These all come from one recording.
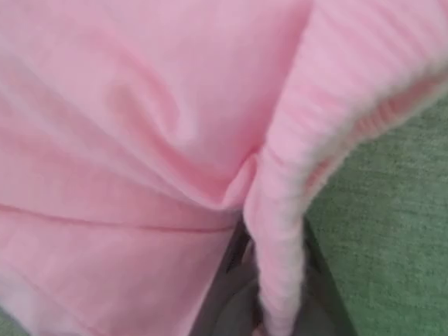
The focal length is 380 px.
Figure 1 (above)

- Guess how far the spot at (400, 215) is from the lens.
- 0.089 m
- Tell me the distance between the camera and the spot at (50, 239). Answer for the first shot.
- 0.108 m
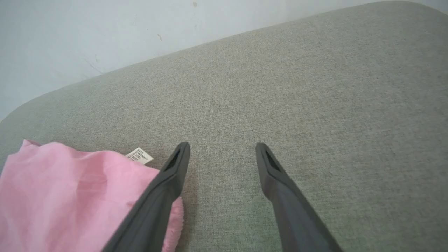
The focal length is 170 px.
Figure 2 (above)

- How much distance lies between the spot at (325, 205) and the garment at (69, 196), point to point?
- 0.191 m
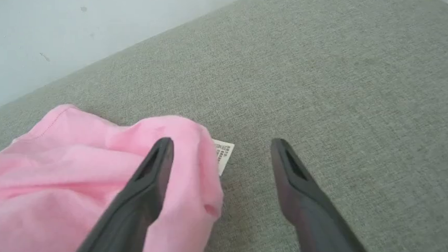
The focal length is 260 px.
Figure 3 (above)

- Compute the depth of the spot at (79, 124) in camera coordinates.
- 0.243 m
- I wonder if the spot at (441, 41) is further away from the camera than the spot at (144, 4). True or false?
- false
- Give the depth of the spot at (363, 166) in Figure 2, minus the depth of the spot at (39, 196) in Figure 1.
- 0.025 m
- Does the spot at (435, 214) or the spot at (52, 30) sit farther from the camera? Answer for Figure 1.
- the spot at (52, 30)
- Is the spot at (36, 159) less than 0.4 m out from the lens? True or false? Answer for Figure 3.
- true
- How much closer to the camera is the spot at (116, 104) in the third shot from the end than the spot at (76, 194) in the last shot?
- 0.072 m
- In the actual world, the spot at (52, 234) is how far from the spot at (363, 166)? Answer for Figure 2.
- 0.239 m
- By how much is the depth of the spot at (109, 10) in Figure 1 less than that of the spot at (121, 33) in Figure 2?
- 0.361 m
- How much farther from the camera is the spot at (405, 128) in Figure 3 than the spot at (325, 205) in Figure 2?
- 0.050 m
